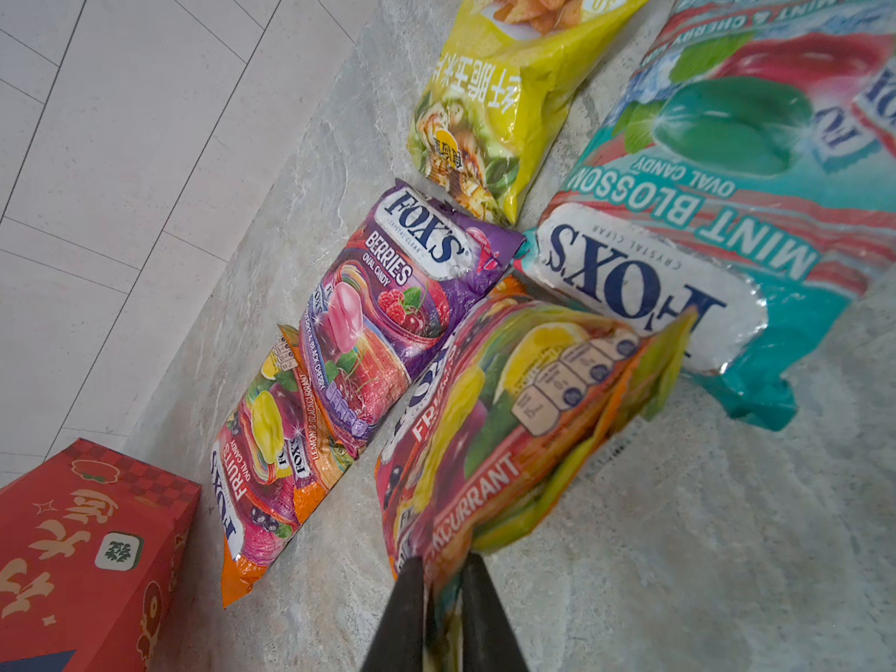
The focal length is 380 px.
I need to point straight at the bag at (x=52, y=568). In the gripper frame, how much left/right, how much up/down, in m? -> In gripper coordinates, pointing the fingers straight at the bag at (x=52, y=568) calls for a shift of 0.264 meters left and 0.144 meters down.
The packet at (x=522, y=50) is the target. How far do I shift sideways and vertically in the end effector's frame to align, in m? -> It's 0.041 meters right and 0.131 meters up in the gripper's frame.
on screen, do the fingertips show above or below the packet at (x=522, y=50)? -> In the image, the fingertips are below the packet at (x=522, y=50).
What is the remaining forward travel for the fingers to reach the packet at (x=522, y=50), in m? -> 0.162 meters ahead.
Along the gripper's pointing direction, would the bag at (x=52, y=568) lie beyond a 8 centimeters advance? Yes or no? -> Yes
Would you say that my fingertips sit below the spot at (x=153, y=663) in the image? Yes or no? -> No.
